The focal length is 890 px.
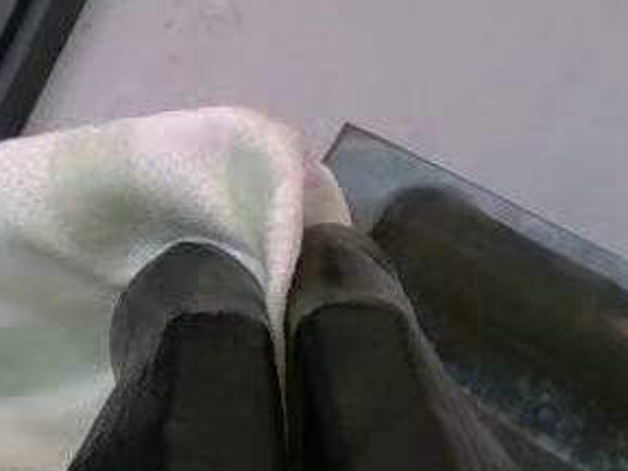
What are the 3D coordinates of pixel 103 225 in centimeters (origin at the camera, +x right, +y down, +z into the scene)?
(-2.2, -0.1, 9.1)

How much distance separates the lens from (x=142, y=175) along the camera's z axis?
0.292 ft

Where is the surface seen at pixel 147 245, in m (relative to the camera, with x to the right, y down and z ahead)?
(-0.017, 0.001, 0.091)

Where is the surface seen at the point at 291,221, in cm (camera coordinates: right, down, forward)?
(-0.2, -0.1, 8.5)

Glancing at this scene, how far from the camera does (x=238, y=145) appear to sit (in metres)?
0.089

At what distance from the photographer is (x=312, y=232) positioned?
8.8 centimetres

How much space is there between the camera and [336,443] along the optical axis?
0.213 ft

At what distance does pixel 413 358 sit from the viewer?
0.230ft

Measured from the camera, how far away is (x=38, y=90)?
0.771 metres

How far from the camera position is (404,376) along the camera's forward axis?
6.8cm

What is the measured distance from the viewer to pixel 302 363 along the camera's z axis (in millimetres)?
72

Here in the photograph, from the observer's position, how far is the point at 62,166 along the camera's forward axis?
0.093 meters
